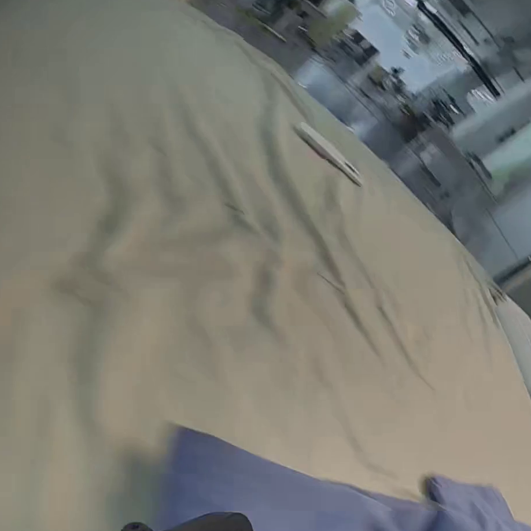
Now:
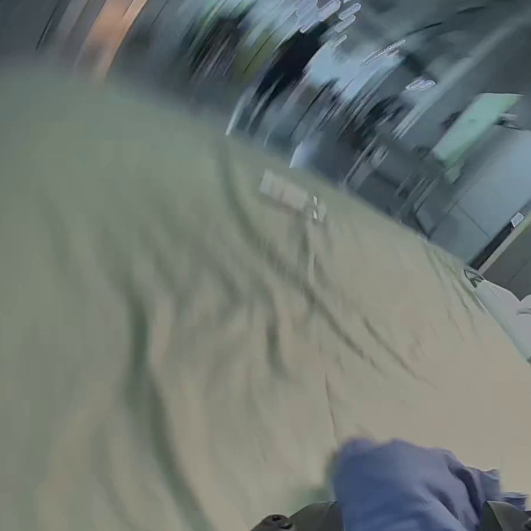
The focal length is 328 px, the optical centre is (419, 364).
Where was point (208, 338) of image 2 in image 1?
[189, 256]
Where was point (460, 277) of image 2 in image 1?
[482, 289]
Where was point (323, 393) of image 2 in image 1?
[305, 360]
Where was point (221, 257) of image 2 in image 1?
[237, 179]
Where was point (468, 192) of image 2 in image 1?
[507, 210]
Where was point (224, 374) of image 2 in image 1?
[191, 302]
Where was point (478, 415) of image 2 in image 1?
[472, 433]
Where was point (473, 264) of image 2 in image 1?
[497, 281]
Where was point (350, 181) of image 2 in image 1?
[395, 167]
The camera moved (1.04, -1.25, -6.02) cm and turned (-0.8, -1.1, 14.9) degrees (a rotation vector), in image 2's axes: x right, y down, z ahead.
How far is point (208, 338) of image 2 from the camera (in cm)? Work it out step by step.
Same point in image 1: (189, 256)
Lens distortion: too large to triangulate
Depth by eye: about 25.6 cm
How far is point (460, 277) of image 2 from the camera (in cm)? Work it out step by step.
Same point in image 1: (482, 289)
Lens distortion: small
Corrected for the turn = (482, 289) rotated by (0.8, 1.1, -14.9) degrees = (467, 269)
Parallax in y = 269 - 277 = -8 px, too small to triangulate
Depth by eye: about 108.1 cm
